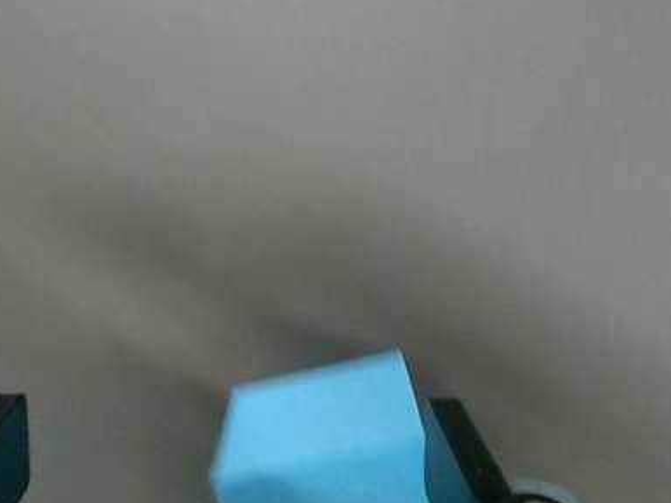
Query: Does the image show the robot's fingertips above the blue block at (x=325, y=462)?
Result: yes
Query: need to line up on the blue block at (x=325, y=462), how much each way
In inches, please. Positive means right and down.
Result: 0.9, 0.5
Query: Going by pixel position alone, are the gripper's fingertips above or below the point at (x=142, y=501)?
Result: above
